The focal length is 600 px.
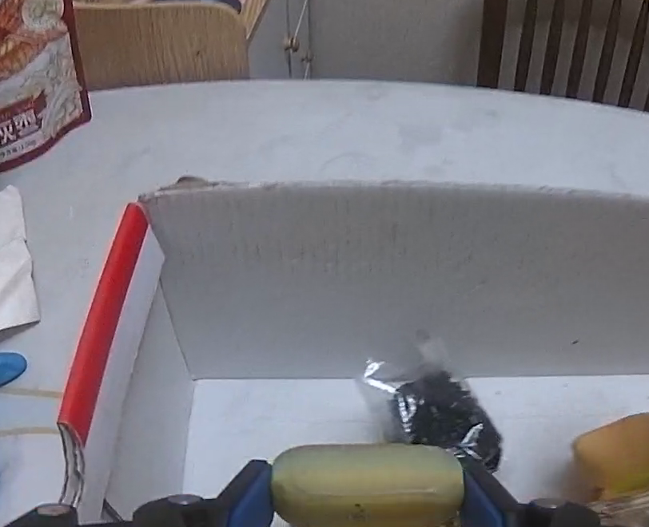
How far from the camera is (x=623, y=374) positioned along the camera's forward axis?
0.267 meters

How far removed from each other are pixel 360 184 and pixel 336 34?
0.999m

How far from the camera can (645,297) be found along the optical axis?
9.18 inches

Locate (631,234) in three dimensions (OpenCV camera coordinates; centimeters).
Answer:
(12.1, -1.4, 21.4)

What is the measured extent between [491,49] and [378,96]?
602 millimetres

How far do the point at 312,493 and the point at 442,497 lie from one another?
31 mm

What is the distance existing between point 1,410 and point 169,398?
0.112 m

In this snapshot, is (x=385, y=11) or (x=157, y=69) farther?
(x=385, y=11)

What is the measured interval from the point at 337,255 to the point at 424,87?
0.965 ft

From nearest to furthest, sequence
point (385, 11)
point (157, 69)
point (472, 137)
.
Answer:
point (472, 137) < point (157, 69) < point (385, 11)

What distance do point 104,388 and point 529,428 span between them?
7.26 inches

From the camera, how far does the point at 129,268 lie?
0.192m

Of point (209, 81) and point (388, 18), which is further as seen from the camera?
point (388, 18)

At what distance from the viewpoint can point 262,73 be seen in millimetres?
576

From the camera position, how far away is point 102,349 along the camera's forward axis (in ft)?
0.547

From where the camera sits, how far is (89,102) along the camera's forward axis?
1.479ft

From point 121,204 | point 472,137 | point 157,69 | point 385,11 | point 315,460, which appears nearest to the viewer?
point 315,460

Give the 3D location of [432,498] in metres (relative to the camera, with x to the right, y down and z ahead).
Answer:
(0.025, 0.055, 0.129)

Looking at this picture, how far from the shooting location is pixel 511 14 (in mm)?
946

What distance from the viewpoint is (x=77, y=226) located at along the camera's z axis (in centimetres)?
36.4

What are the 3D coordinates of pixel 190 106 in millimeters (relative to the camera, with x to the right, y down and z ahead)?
(-107, -126, 456)

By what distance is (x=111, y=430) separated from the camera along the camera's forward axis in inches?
6.38

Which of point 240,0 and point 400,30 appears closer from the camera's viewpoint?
point 240,0
